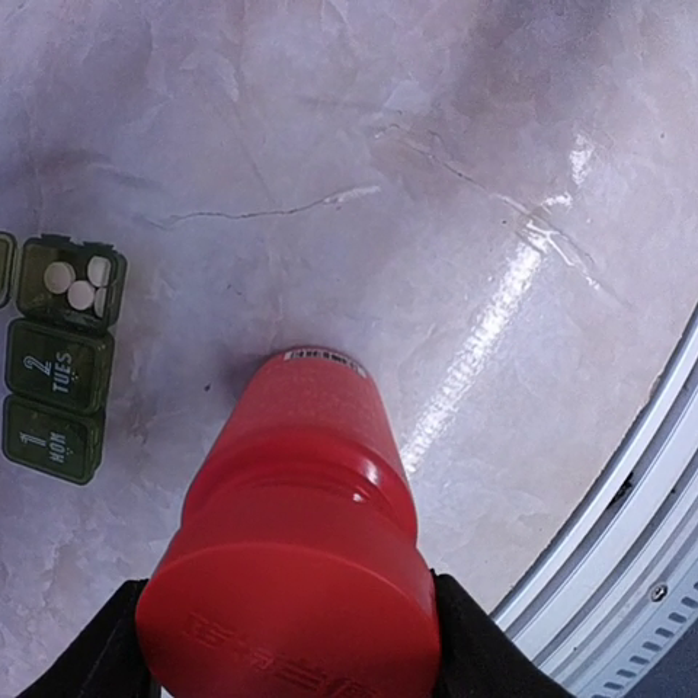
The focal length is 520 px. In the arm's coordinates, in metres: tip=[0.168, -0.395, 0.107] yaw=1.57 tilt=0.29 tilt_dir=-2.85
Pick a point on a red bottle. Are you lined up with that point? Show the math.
Red bottle: at (290, 589)
Going straight down, the gripper lands at: (287, 604)
Offset right in the picture ≈ 0.003 m
Offset up in the picture ≈ 0.020 m
Picture right, in the arm's axes = (cos(yaw), sin(yaw)) = (cos(1.57), sin(1.57)) = (0.001, 1.000)
Picture up, in the arm's axes = (-sin(yaw), cos(yaw)) = (-1.000, 0.001)
Move = offset right · picture right + offset up · picture up = 0.003 · (0.001, 1.000) + 0.020 · (-1.000, 0.001) = (-0.020, 0.003) m
New position = tip + move = (0.168, -0.395) + (-0.020, 0.003) = (0.148, -0.392) m
Distance to move = √((-0.020)² + 0.003²) = 0.02022 m
Lined up (within 0.02 m)? 0.02022 ≥ 0.02, so no
